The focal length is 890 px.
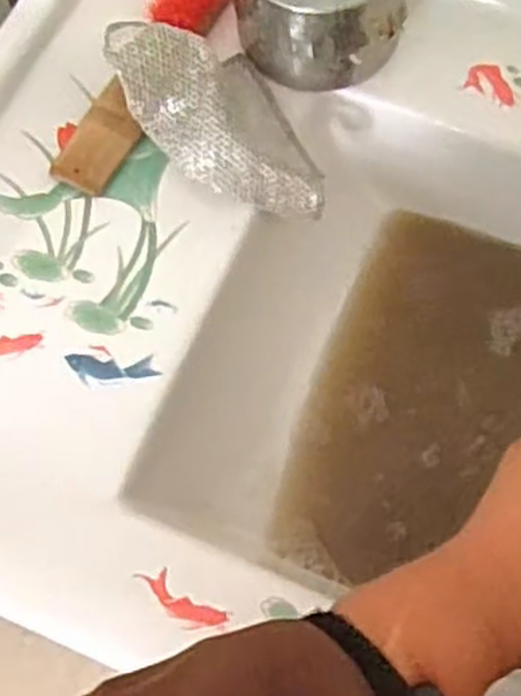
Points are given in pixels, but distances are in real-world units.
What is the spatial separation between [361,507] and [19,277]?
241mm

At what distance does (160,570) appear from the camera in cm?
42.9

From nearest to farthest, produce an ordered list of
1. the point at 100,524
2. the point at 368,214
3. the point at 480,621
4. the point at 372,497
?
the point at 480,621
the point at 100,524
the point at 372,497
the point at 368,214

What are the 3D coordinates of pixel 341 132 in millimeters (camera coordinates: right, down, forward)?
(52, -139, 564)

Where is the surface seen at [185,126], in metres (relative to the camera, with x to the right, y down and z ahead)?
(-0.042, -0.123, 0.492)

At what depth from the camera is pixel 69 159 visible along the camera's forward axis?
51.3 cm

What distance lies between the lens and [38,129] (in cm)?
52.2

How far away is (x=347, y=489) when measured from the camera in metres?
0.545

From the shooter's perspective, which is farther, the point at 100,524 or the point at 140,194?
the point at 140,194

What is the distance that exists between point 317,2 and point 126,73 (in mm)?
136

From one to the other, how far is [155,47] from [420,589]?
32.7cm

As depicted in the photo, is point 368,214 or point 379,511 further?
point 368,214

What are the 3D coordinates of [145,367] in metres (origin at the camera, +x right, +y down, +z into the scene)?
(-0.061, 0.010, 0.478)

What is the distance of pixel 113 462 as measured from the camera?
461 mm

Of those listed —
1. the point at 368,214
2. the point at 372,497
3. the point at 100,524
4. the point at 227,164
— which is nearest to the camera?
the point at 100,524

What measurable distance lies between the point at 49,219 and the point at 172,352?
0.359 feet

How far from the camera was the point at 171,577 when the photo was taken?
42.8cm

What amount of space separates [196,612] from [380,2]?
0.334 meters

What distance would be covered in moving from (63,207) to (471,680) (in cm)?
34.9

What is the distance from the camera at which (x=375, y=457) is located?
0.550 m

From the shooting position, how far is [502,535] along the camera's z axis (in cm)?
30.1

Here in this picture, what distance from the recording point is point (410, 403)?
560 millimetres

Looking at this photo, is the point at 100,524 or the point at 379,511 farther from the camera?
the point at 379,511
